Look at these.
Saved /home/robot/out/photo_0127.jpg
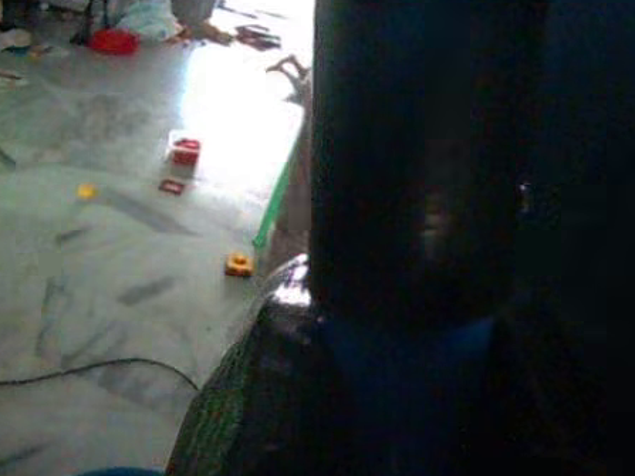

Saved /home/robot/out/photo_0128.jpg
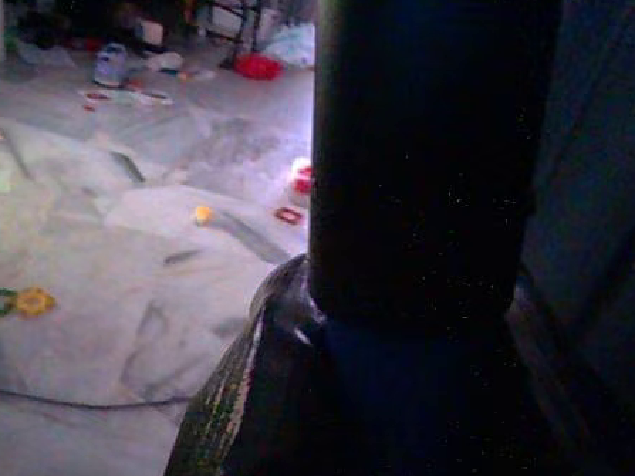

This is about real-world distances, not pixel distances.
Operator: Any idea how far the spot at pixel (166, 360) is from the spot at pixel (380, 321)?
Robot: 1144mm.
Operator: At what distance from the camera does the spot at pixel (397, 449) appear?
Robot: 71mm.
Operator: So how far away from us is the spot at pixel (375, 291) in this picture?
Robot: 63mm.
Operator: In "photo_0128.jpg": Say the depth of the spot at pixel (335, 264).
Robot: 64mm.
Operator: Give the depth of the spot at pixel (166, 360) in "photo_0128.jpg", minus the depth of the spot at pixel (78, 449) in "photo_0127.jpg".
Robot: 176mm.
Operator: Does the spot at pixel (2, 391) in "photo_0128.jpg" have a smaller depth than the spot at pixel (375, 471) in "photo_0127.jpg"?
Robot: No.
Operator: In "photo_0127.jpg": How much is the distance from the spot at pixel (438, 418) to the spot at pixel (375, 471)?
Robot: 11mm.
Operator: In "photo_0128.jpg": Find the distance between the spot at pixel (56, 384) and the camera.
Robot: 1038mm.
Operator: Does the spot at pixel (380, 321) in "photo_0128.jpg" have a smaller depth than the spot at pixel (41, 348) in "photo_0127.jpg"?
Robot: Yes.
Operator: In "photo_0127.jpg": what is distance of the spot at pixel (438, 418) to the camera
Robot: 68mm.
